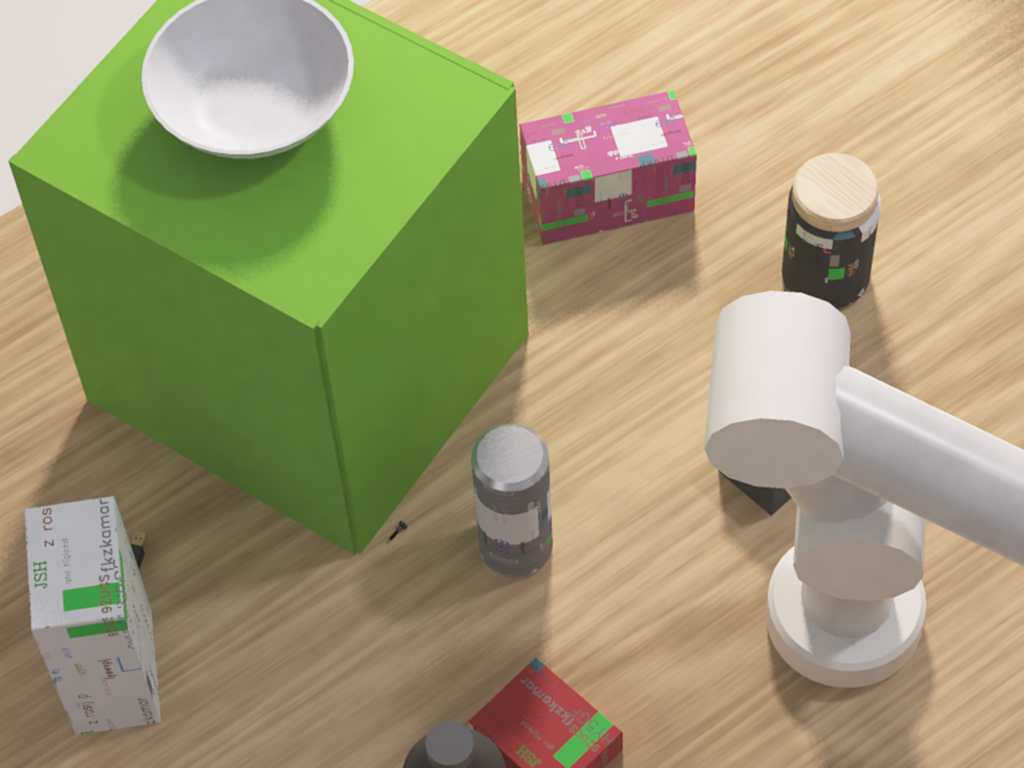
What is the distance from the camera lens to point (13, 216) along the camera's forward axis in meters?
2.08

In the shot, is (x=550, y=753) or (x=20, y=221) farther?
(x=20, y=221)

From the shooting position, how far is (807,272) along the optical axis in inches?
77.42

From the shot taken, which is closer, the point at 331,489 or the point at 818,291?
the point at 331,489

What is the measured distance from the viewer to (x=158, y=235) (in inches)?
66.71

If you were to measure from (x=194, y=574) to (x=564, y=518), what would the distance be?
0.886 ft

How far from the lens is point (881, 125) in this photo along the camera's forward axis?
6.875ft

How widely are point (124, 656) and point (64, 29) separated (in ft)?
5.46

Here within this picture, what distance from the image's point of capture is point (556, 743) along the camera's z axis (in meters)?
1.79

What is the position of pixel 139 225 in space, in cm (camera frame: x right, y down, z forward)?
(-23.9, -10.2, 169.9)

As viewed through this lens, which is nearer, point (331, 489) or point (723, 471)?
point (723, 471)

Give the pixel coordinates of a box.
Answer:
(92, 615)

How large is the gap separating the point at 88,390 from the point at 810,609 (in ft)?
1.84

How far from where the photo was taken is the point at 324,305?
166.2cm

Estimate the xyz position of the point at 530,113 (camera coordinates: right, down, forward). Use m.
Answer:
(0.015, -0.216, 2.114)

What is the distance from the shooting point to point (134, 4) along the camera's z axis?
3287 mm

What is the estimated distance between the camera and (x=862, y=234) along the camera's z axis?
1925 millimetres

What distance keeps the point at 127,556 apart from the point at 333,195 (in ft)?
0.94
